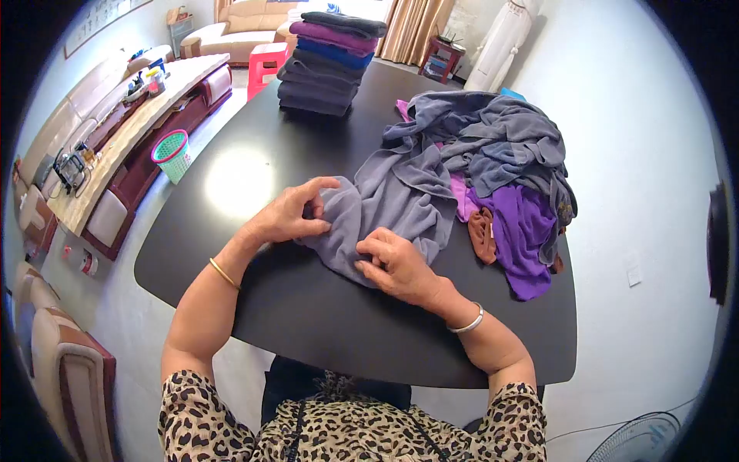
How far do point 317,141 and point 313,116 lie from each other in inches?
3.35

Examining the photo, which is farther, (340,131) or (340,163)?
(340,163)

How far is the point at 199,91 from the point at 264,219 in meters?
1.729

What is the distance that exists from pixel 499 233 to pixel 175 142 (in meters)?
1.669

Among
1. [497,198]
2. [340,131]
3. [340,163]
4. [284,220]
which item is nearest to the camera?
[284,220]

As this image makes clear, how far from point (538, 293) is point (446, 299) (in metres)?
0.290

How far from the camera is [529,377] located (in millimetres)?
242

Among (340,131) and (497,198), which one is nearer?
(497,198)

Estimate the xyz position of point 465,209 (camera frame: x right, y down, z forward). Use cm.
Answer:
(20.6, -7.3, 45.6)

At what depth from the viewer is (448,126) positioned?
50.8 cm

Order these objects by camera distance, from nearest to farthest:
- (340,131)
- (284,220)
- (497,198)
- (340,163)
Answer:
(284,220) → (497,198) → (340,131) → (340,163)

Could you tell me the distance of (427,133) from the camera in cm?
51.2

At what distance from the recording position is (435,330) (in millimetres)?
334

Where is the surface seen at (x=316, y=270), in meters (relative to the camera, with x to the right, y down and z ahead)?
(-0.075, 0.039, 0.357)

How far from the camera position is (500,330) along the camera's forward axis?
280 mm

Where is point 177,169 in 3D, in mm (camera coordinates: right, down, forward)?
(-1087, -437, 995)

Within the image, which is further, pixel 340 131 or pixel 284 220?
pixel 340 131

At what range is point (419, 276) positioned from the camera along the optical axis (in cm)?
29.2

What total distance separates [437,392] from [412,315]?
80.1 centimetres

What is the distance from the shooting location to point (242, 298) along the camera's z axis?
0.321m

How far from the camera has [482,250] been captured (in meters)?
0.414

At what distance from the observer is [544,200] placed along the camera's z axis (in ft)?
1.242

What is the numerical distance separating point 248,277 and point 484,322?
0.358 metres
